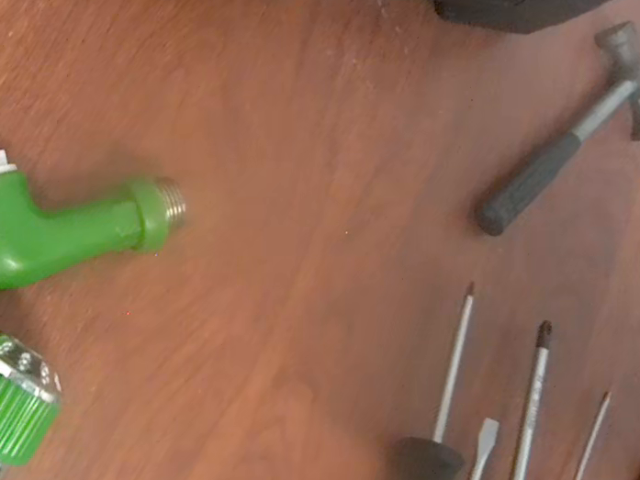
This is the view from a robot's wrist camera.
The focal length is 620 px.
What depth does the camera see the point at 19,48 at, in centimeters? 21.3 centimeters.
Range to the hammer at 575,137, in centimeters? Around 40.8 centimeters.
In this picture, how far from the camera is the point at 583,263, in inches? Roughly 16.7 inches from the viewpoint.
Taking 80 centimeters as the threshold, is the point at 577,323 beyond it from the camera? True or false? false
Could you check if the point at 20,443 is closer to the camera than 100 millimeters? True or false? false
